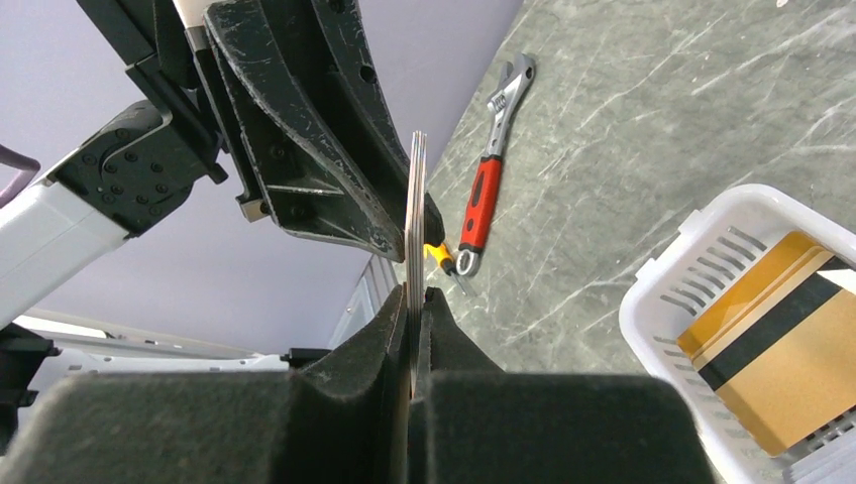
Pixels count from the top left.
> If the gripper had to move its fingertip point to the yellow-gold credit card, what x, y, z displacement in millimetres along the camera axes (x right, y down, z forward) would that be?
(168, 33, 63)
